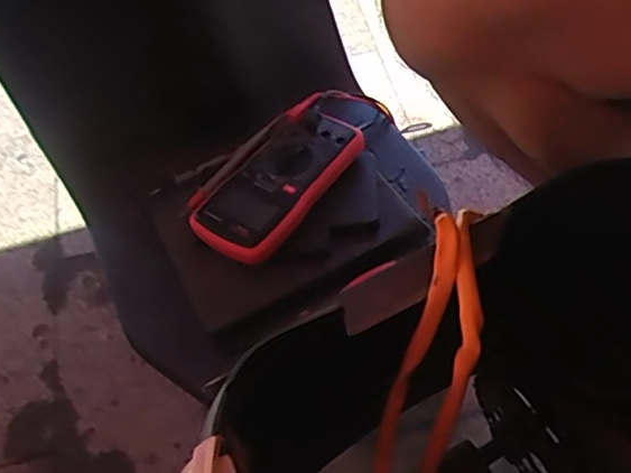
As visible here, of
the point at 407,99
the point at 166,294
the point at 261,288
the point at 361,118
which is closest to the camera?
the point at 261,288

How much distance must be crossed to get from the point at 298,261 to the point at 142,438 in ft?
1.304

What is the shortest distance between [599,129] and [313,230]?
30.1 cm

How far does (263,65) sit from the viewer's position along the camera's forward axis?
2.990 feet

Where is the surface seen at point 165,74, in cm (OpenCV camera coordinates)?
(-16.9, -18.3, 76.7)

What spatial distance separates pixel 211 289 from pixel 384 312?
0.341 meters

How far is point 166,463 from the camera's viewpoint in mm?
852

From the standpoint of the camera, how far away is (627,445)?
470 mm

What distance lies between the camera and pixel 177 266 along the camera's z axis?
2.212 feet

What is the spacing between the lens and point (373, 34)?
47.61 inches

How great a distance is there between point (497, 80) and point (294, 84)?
69.9 cm

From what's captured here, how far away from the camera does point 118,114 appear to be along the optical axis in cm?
77.5

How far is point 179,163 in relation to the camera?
0.925 metres

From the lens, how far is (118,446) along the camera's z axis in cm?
86.5

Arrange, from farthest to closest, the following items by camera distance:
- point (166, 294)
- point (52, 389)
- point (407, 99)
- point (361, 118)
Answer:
1. point (407, 99)
2. point (52, 389)
3. point (361, 118)
4. point (166, 294)

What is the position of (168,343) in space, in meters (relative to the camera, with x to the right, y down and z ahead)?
(-0.135, 0.099, 0.626)

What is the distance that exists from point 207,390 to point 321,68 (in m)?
0.589

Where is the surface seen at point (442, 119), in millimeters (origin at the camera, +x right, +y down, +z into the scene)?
(215, -199, 1126)

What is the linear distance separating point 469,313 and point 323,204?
1.157 feet

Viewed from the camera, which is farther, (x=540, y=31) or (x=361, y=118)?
(x=361, y=118)

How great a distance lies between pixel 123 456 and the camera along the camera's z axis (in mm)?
857

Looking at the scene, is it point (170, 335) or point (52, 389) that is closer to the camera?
point (170, 335)

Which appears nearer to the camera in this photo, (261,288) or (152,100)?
(261,288)
